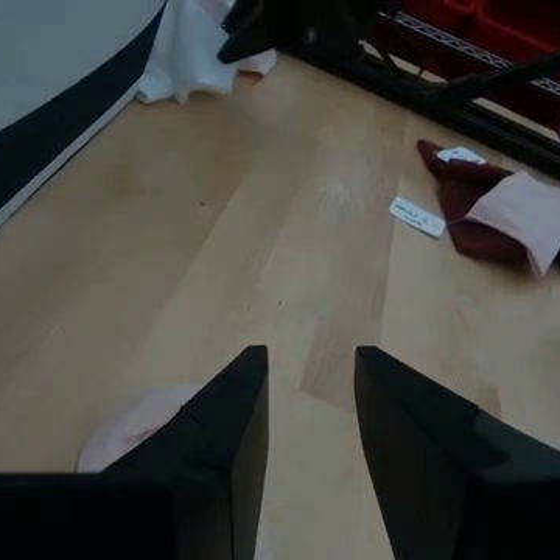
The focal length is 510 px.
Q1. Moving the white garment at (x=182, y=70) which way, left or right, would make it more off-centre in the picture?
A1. left

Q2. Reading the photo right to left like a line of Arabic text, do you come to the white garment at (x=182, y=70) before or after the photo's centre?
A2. after

